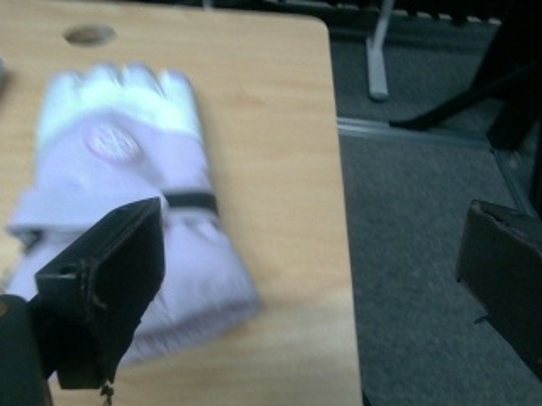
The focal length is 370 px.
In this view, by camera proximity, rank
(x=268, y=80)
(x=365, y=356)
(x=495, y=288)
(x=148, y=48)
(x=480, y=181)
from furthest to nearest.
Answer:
1. (x=480, y=181)
2. (x=365, y=356)
3. (x=148, y=48)
4. (x=268, y=80)
5. (x=495, y=288)

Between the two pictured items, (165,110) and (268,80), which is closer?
(165,110)

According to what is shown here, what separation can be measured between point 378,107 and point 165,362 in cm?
132.4

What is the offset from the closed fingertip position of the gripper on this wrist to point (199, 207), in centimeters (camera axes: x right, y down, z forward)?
(-4.6, -0.6, 7.6)

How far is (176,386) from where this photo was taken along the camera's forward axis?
0.536 feet

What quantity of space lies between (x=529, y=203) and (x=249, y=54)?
3.500 ft

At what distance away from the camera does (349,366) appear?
173 millimetres

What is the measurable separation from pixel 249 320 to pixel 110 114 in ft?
0.484

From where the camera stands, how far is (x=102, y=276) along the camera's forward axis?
6.6 centimetres

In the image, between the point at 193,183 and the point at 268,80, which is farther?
the point at 268,80

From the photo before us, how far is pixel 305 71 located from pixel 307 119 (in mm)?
76

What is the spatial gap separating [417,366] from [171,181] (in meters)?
0.750

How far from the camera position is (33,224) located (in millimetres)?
165

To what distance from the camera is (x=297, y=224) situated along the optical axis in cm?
22.8

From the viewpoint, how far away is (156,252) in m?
0.090

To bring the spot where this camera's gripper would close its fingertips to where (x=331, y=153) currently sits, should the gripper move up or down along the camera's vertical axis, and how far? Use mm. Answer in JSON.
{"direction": "up", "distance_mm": 46}

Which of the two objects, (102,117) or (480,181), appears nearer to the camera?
(102,117)

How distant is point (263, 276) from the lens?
0.202 metres

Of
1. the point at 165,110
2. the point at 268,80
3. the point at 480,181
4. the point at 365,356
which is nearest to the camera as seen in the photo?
the point at 165,110

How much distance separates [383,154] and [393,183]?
0.427 ft

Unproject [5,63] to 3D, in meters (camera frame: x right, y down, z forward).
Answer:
(-0.243, -0.128, 0.336)

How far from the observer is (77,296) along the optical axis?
0.062 meters

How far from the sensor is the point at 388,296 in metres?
0.857

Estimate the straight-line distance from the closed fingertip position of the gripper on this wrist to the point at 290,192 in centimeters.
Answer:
13.4

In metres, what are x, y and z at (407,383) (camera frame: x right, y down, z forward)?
(0.275, 0.364, 0.736)

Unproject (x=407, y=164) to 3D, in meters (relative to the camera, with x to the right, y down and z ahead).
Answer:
(0.434, -0.121, 1.165)

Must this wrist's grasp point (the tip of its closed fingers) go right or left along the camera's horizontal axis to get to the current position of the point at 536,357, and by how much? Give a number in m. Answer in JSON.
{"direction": "right", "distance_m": 0.041}
